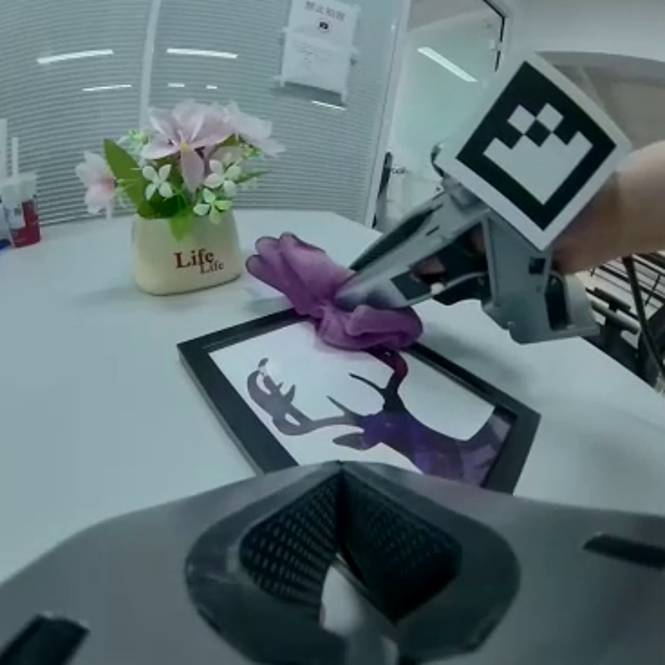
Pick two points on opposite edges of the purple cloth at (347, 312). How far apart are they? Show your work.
True size ~ 14.0 cm
Endpoints: (254, 250), (400, 348)
Size in pixels = sqrt((400 - 254)**2 + (348 - 250)**2) = 176 px
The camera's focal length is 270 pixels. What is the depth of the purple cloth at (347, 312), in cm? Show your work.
Depth = focal length * true size / size in pixels = 270 * 14.0 / 176 = 21.5 cm
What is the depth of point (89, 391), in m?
0.134
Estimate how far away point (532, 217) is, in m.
0.099
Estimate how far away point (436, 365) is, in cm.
19.4
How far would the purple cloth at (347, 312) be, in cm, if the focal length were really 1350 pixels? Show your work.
Depth = focal length * true size / size in pixels = 1350 * 14.0 / 176 = 107.4 cm
